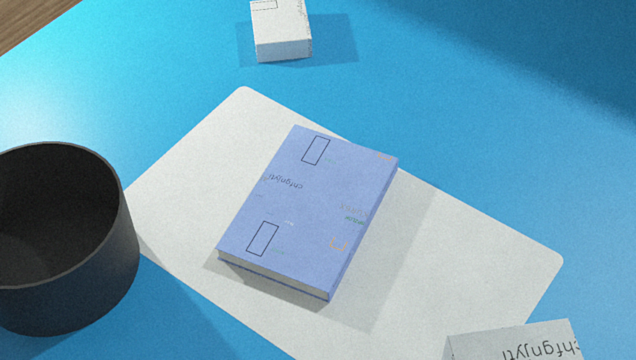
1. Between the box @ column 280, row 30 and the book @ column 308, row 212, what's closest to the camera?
The book
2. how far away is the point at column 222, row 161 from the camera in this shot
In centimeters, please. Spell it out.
Eighty-nine centimetres
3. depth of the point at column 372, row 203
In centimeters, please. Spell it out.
Eighty-three centimetres
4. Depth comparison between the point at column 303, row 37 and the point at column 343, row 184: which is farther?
The point at column 303, row 37
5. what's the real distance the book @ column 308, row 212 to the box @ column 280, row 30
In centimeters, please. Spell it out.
Twenty-seven centimetres
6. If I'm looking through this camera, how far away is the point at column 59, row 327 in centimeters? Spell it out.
Seventy-five centimetres
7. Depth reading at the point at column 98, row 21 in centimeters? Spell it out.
One hundred five centimetres
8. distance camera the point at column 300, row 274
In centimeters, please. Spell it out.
Seventy-seven centimetres
